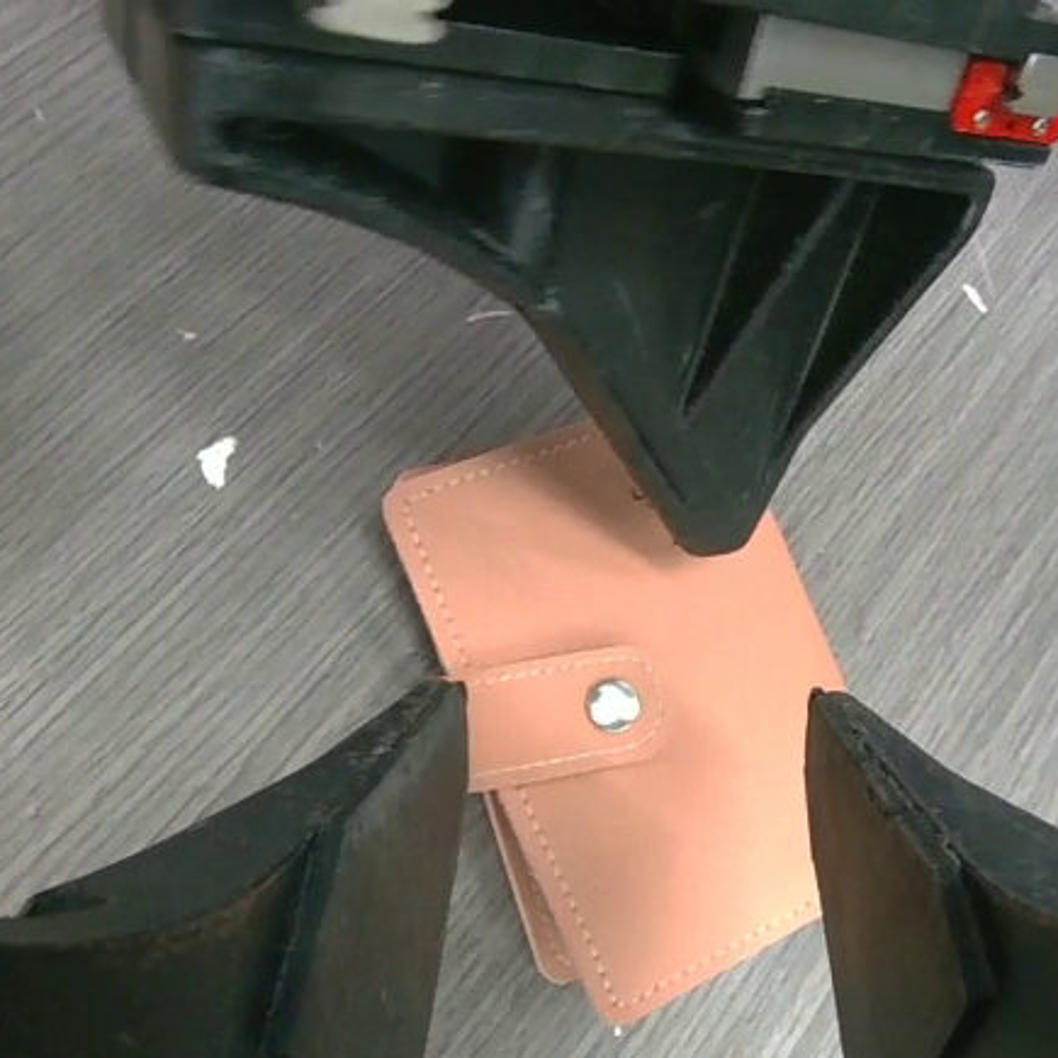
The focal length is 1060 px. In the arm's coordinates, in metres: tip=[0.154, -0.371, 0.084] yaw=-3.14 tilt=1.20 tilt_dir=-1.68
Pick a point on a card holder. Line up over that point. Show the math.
Card holder: at (633, 655)
Spot straight below the gripper: (573, 758)
Gap right in the picture ≈ 0.010 m
Gap up in the picture ≈ 0.019 m
Picture right, in the arm's axes = (cos(yaw), sin(yaw)) = (cos(-3.14), sin(-3.14)) = (-1.000, -0.002)
Picture up, in the arm's axes = (-sin(yaw), cos(yaw)) = (0.002, -1.000)
Move = gap right × picture right + gap up × picture up = 0.010 × (-1.000, -0.002) + 0.019 × (0.002, -1.000) = (-0.010, -0.019) m
New position = tip + move = (0.154, -0.371) + (-0.010, -0.019) = (0.144, -0.390) m
Distance to move = √((-0.010)² + (-0.019)²) = 0.021 m
Lined up to begin with (within 0.02 m)? 0.021 ≥ 0.02, so no
